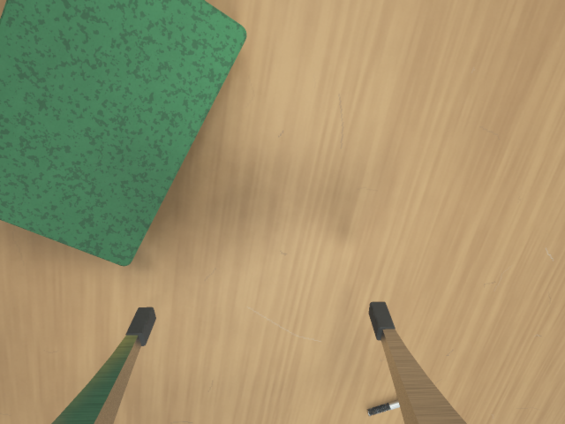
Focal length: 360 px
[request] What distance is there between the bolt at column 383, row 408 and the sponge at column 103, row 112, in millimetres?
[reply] Approximately 253 mm.
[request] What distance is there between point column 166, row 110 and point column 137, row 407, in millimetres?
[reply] Approximately 187 mm.
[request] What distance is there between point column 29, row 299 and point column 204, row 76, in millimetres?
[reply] Approximately 147 mm.
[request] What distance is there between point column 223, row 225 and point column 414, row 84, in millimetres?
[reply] Approximately 119 mm.
